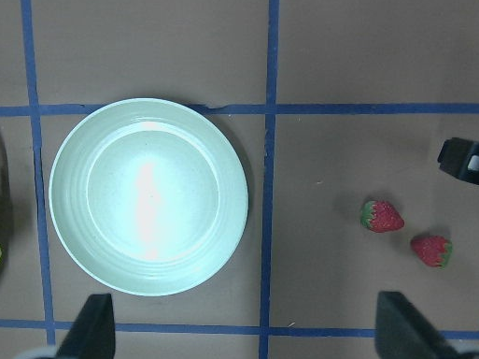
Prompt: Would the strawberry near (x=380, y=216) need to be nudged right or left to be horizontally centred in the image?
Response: left

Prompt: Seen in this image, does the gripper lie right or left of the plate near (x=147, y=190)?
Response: right

